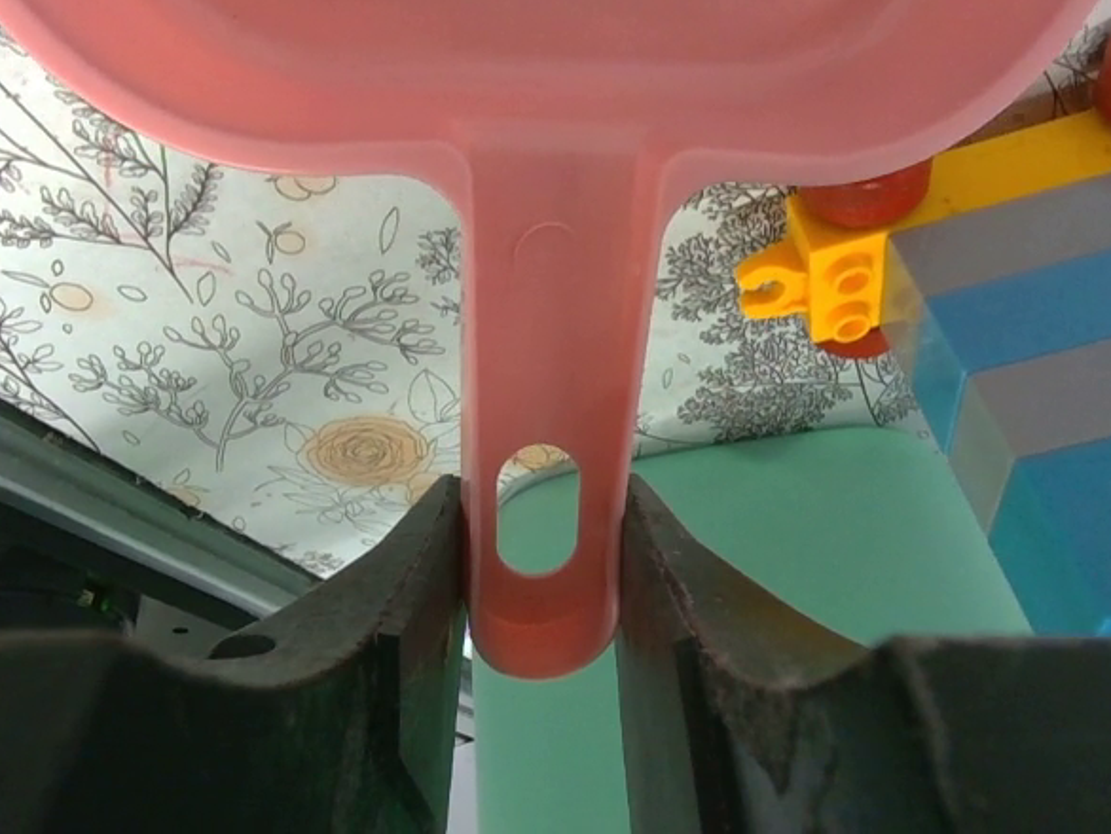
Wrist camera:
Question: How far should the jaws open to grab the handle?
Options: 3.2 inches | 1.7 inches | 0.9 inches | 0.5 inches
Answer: 0.9 inches

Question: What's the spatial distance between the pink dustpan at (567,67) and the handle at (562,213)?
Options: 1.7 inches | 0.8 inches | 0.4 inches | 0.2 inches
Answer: 0.8 inches

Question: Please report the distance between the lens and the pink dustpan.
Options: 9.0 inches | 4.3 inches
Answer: 4.3 inches

